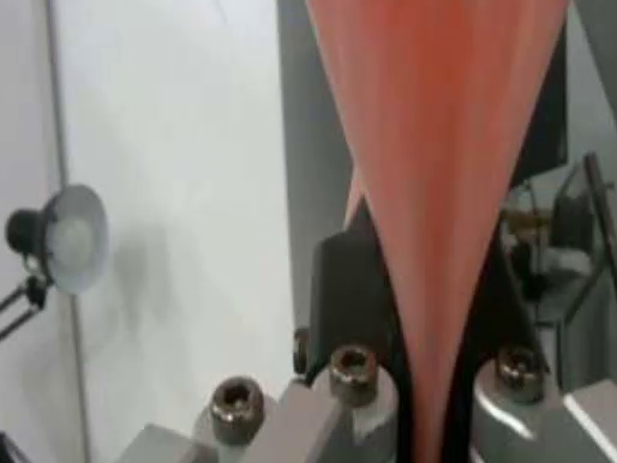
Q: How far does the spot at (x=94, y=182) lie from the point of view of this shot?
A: 111.5 cm
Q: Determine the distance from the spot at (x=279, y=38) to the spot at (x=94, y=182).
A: 47.1 cm
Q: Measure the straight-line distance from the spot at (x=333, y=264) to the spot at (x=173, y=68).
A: 90.2 cm
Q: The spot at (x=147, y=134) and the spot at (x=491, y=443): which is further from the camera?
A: The spot at (x=147, y=134)
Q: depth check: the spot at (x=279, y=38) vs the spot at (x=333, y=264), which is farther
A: The spot at (x=279, y=38)
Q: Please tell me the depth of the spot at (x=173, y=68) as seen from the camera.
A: 96.9 cm
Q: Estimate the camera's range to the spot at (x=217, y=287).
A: 95.7 cm
